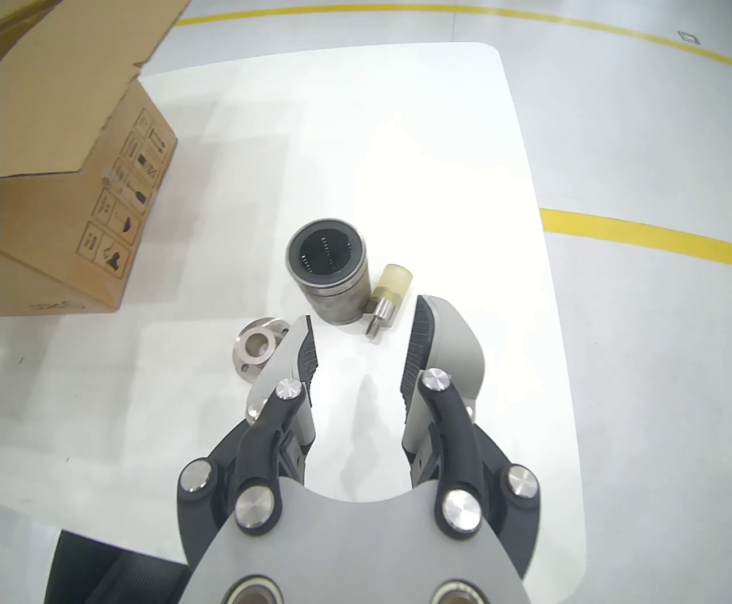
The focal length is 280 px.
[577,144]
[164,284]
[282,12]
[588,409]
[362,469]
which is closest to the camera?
[362,469]

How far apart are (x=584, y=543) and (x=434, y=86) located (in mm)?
450

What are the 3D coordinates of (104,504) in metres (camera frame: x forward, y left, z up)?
(0.196, 0.200, -0.153)

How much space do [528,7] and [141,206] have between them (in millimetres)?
2536

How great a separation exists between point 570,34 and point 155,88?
2190mm

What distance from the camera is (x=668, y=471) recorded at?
0.620 meters

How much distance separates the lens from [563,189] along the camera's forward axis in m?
1.022

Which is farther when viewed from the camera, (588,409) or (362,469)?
(588,409)

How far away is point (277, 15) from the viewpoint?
1.744 m

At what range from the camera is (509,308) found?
22.5 centimetres

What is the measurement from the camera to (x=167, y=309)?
251 mm

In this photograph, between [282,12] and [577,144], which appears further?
[282,12]

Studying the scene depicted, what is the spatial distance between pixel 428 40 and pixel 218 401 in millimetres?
2062

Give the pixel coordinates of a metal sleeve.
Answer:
[330,267]

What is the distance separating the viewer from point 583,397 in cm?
71.7

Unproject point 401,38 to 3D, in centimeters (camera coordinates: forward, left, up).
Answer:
(151.2, -19.2, 151.8)

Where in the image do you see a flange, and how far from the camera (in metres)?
(259, 346), 0.215 metres

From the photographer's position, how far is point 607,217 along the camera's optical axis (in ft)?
3.131

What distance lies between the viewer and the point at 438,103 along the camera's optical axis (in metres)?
0.318
